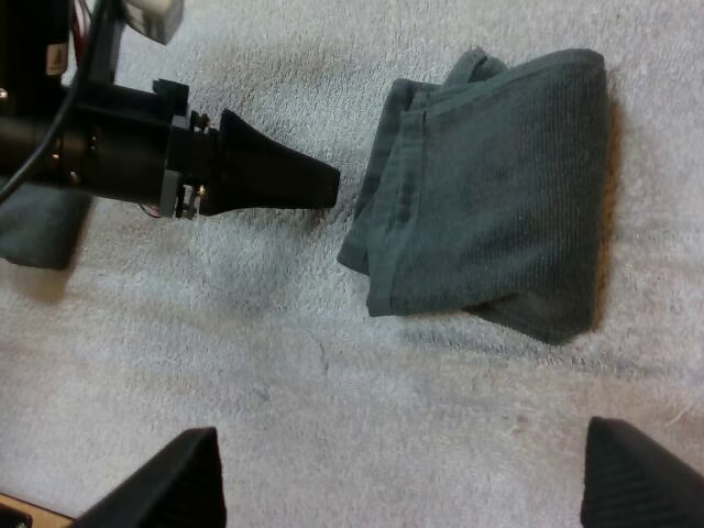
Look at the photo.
Query: how far away is pixel (441, 176) from the camera in this shot
A rough figure will do.
Result: About 363 millimeters from the camera.
Query: Tell me how far into the scene pixel (679, 55) sits, measured from the camera. A rough figure will do.
Result: Estimated at 356 millimeters.
Query: Camera-to-pixel (218, 72) range? A rough figure will do.
Result: Close to 502 millimeters.
Query: Taking 570 millimeters as the threshold, is pixel (42, 140) beyond it from the camera?
Result: No.
